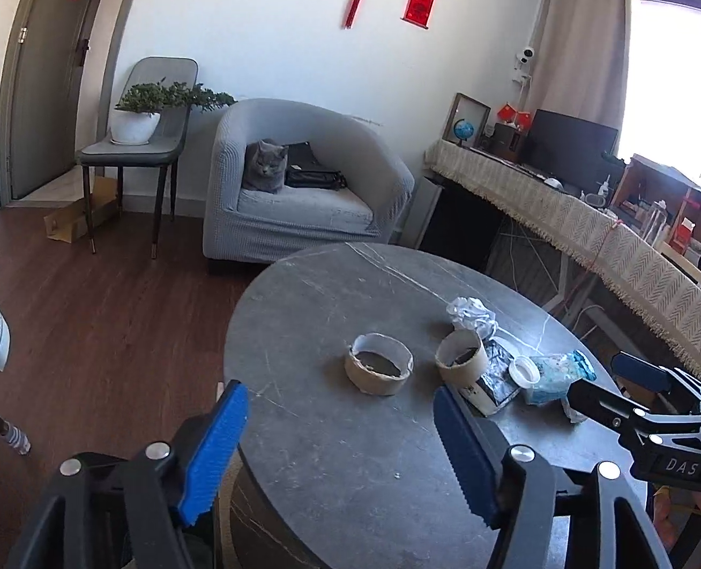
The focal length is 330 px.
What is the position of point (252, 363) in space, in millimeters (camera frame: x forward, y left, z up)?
(219, 68, -55)

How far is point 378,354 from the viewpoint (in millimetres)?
269

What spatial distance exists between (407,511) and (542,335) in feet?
1.107

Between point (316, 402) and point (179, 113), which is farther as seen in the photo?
point (179, 113)

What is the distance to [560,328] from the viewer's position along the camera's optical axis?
43.3cm

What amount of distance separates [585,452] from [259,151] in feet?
3.474

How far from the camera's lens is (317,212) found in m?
1.087

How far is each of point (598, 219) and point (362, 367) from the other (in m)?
0.979

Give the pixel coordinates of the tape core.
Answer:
(379, 370)

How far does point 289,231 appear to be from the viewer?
1.094m

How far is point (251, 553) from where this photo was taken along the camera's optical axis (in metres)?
0.367

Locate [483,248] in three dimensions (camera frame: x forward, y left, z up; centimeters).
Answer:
(177.3, -75.9, 21.4)

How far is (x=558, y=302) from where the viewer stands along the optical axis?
1.170m

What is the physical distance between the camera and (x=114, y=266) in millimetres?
1041

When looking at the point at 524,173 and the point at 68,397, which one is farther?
the point at 524,173

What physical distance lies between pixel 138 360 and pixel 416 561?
2.882ft

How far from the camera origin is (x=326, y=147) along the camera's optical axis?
4.619 ft

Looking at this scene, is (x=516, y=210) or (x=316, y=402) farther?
(x=516, y=210)
